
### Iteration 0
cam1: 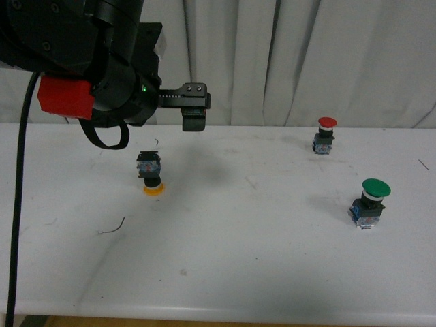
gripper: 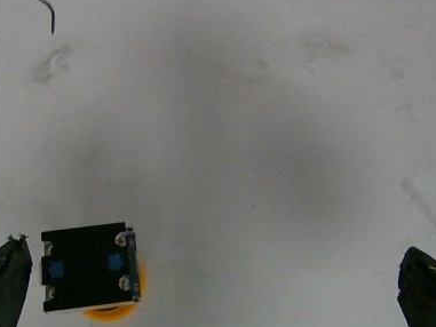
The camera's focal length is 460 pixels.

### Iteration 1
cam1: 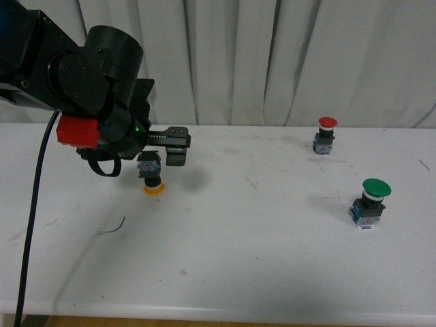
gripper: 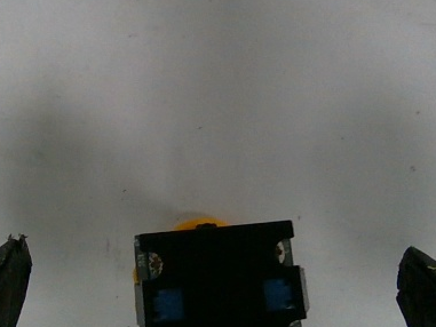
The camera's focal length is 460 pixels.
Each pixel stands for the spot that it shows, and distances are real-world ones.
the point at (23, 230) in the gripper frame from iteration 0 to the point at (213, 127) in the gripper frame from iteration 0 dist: 0.12 m
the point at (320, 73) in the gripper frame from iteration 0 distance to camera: 0.30 m
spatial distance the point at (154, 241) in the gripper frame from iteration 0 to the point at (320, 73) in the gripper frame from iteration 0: 0.15 m
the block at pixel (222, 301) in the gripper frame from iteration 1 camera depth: 0.09 m
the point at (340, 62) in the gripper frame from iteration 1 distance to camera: 0.19 m
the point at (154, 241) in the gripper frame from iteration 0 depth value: 0.25 m
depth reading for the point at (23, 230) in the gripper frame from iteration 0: 0.24 m
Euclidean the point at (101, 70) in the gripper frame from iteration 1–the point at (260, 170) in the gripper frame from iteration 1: 0.07 m
